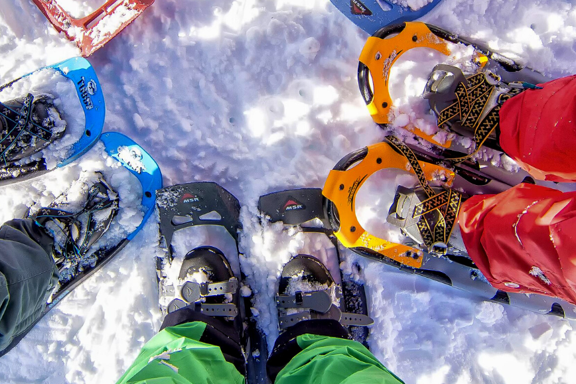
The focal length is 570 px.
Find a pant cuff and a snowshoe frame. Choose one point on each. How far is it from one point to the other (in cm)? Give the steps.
Pant cuff: at (292, 346), depth: about 91.0 cm
Snowshoe frame: at (426, 38), depth: about 99.9 cm
Offset across the image: about 56.0 cm
Depth offset = 99.9 - 91.0 = 8.9 cm
Distance = sqrt(offset across the image^2 + depth offset^2) = sqrt(56.0^2 + 8.9^2) = 56.7 cm
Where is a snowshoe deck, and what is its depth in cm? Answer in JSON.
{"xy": [105, 255], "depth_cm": 104.8}
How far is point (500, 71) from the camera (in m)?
1.00
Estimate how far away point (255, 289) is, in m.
1.03
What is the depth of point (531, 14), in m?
1.02
